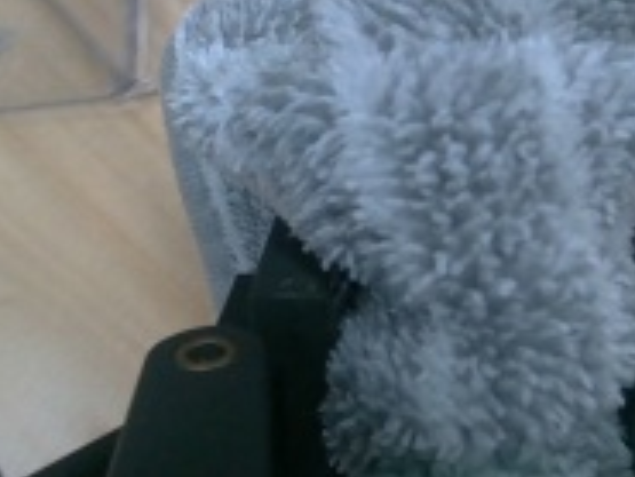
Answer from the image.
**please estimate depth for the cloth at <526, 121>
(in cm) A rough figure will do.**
The depth is 8 cm.

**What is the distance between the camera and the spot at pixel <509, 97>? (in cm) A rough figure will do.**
Roughly 8 cm from the viewpoint.

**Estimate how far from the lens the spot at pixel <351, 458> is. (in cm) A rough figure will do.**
It's roughly 8 cm from the lens.

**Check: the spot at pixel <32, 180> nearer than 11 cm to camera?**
nope

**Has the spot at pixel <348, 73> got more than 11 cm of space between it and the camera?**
nope

